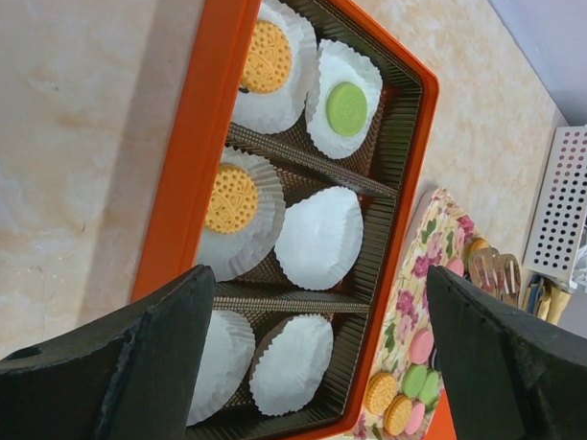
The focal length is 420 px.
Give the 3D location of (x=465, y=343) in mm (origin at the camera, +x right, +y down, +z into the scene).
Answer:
(45, 32, 106)

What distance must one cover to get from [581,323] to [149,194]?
89.4 cm

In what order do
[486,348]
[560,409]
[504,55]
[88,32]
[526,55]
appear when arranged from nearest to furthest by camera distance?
1. [560,409]
2. [486,348]
3. [88,32]
4. [504,55]
5. [526,55]

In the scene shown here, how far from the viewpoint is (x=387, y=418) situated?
49.3 centimetres

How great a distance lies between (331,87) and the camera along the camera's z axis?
13.63 inches

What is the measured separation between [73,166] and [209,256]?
4.02 inches

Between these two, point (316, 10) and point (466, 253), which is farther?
point (466, 253)

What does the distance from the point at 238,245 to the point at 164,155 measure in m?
0.083

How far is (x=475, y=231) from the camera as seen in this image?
55.6 cm

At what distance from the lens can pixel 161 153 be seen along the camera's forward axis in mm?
269

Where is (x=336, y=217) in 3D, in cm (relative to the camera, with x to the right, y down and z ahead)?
(3.9, -0.3, 37.4)

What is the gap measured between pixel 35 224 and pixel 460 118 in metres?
0.462

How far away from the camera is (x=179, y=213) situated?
24.1cm

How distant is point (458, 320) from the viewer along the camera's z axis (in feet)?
0.361

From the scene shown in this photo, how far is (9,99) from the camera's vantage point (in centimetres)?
21.3

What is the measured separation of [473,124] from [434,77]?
0.696 feet

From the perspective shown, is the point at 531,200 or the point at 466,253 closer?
the point at 466,253

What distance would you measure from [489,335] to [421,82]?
31.6 centimetres

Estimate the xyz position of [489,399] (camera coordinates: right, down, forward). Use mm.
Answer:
(44, 40, 90)

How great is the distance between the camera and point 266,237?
0.314m

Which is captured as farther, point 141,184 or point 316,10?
point 316,10

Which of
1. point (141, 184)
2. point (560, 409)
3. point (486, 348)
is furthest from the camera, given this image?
point (141, 184)

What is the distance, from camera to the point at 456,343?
113 mm
